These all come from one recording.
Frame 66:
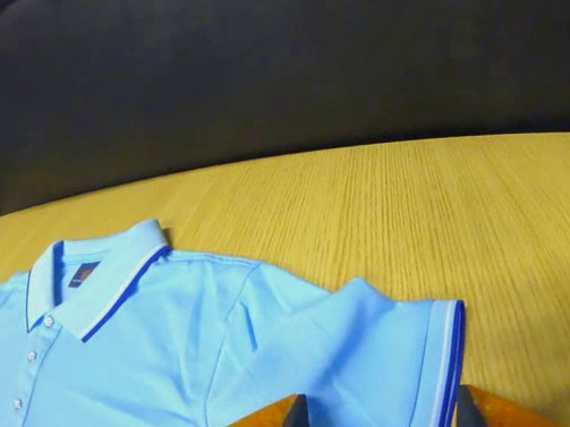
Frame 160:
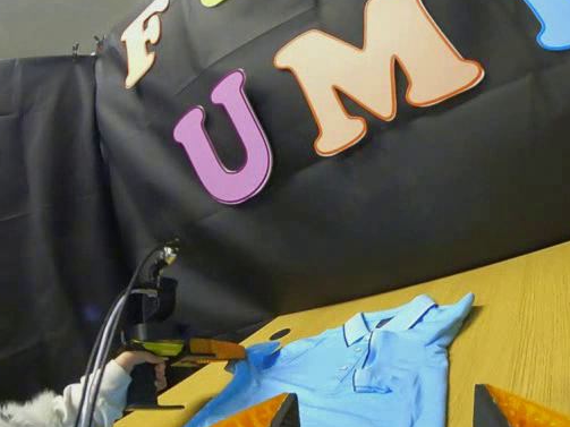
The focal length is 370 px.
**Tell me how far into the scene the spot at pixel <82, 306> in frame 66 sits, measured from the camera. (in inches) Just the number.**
10

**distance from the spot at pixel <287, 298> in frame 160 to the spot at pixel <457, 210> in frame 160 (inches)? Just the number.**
19

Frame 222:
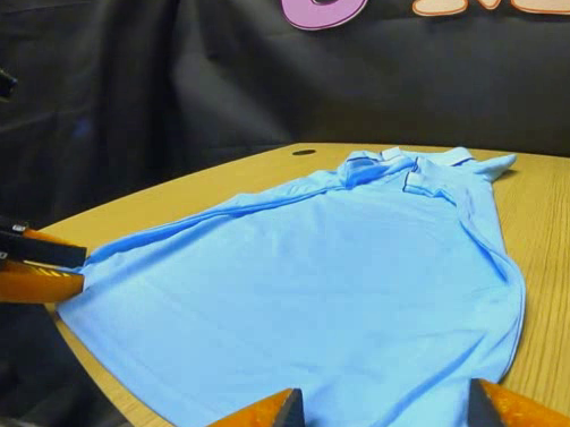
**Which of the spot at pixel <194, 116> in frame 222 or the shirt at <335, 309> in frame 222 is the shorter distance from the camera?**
shirt at <335, 309> in frame 222

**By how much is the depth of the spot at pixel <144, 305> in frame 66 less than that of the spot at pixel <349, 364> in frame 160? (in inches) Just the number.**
8

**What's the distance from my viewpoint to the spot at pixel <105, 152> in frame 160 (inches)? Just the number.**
45

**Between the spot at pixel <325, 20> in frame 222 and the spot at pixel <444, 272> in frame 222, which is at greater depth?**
spot at pixel <325, 20> in frame 222

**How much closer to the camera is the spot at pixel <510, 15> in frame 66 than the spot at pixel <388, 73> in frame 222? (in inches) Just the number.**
20

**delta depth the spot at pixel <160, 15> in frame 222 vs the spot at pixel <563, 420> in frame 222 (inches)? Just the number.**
34

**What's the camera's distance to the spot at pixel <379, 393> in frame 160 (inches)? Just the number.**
13

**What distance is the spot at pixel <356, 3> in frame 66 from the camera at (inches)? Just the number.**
10

